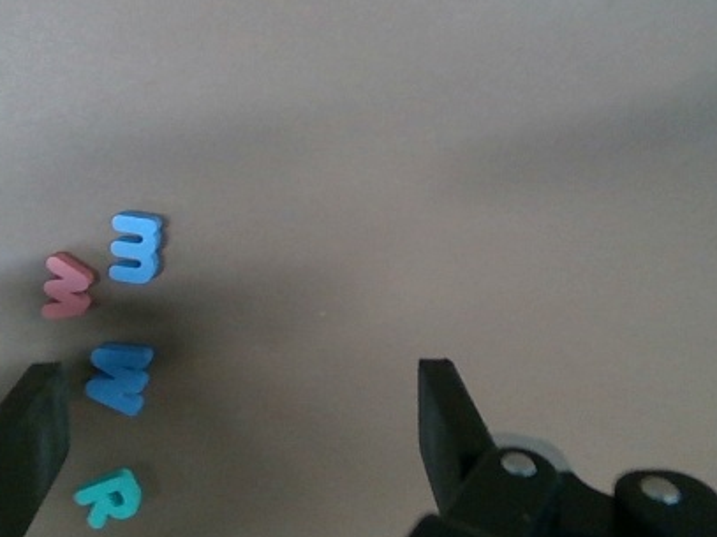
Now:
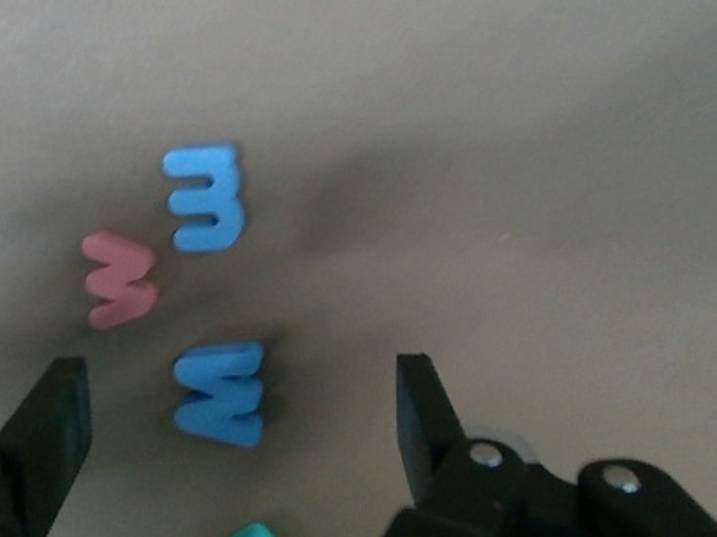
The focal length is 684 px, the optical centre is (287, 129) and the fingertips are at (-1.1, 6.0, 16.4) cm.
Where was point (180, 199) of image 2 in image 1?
[118, 247]
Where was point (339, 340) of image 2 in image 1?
[205, 355]
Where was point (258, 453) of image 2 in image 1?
[136, 419]
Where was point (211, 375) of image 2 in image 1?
[116, 364]
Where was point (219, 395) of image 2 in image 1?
[118, 378]
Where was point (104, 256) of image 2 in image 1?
[60, 272]
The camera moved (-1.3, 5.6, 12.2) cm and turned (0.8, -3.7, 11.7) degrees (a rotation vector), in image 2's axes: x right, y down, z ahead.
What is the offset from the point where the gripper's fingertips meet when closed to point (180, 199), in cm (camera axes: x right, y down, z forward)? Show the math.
Match in image 1: (118, 247)
Lens distortion: small
With the camera's turn undone = (118, 247) rotated by (-0.8, 3.7, -11.7) degrees = (191, 282)
Parallax in y = 282 - 199 = 83 px
Pixels from centre = 282 - 129 = 153 px
Depth = (focal length · move down - pixels from centre · move ahead) / parallax = (684 · 5.6 - 153 · 12.2) / 83 = (3830.4 - 1866.6) / 83 = 1963.8 / 83 = 23.7 cm
Right of the camera = (x - centre x) · depth / focal length = (180 - 287) · 23.7 / 684 = -3.7 cm
Down from the camera = (y - centre y) · depth / focal length = (199 - 129) · 23.7 / 684 = 2.4 cm
Offset = (right, down, depth) - fingertips = (-3.7, 2.4, 23.7) - (-1.1, 6.0, 16.4) = (-2.6, -3.6, 7.3) cm
Between the fingers? no
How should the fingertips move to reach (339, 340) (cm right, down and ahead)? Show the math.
Match in image 1: (205, 355)
Lens distortion: small
With the camera's turn undone = (205, 355) rotated by (-0.8, 3.7, -11.7) degrees = (297, 372)
Parallax in x = 297 - 339 = -42 px
Pixels from centre = 297 - 287 = 10 px
Depth = (focal length · move right - pixels from centre · move ahead) / parallax = (684 · (-1.3) - 10 · 12.2) / (-42) = (-889.2 - 122) / (-42) = -1011.2 / (-42) = 24.1 cm
Right of the camera = (x - centre x) · depth / focal length = (339 - 287) · 24.1 / 684 = 1.8 cm
Down from the camera = (y - centre y) · depth / focal length = (340 - 129) · 24.1 / 684 = 7.4 cm
Offset = (right, down, depth) - fingertips = (1.8, 7.4, 24.1) - (-1.1, 6.0, 16.4) = (2.9, 1.4, 7.7) cm
Between the fingers? no
